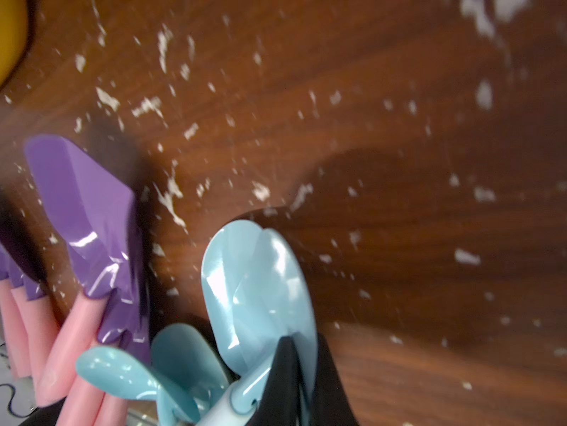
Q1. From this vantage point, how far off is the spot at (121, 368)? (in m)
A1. 0.141 m

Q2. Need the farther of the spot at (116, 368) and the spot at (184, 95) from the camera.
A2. the spot at (116, 368)

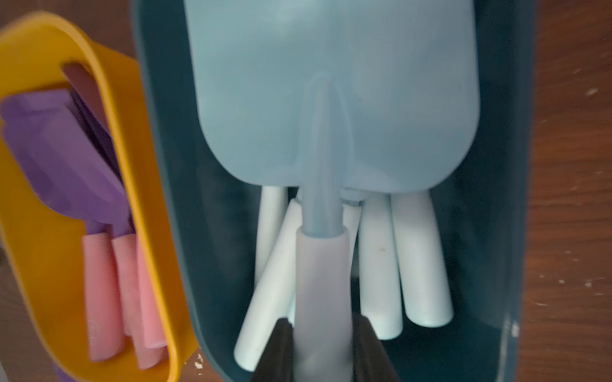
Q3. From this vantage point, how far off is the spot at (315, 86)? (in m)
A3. 0.083 m

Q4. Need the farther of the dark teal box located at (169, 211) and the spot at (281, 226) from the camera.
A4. the spot at (281, 226)

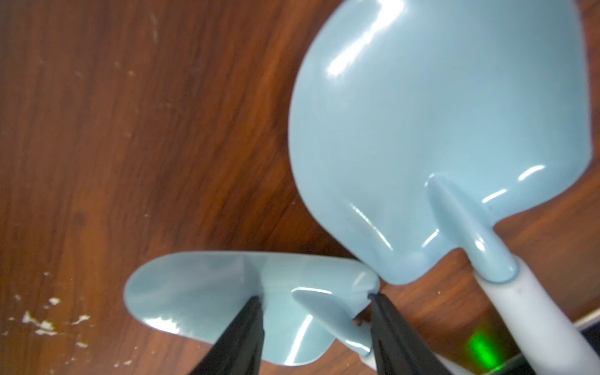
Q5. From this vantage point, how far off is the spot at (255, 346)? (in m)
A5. 0.082 m

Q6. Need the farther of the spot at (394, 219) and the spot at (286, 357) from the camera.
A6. the spot at (286, 357)

